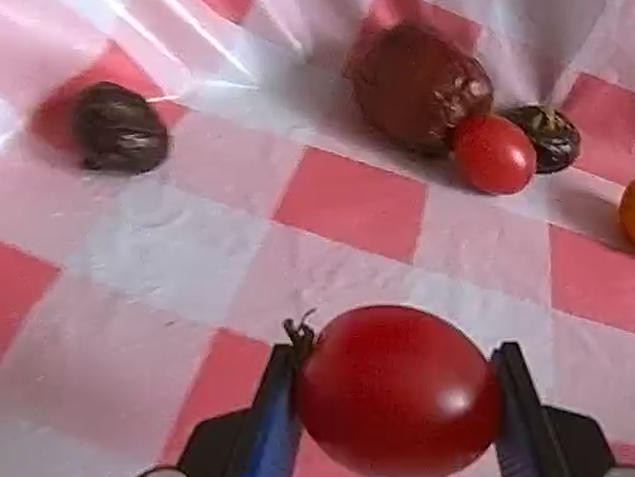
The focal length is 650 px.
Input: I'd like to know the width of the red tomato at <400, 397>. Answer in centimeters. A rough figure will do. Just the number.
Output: 3
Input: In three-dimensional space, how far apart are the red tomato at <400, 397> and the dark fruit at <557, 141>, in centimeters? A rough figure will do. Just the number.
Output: 23
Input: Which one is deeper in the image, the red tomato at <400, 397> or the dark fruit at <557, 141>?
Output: dark fruit
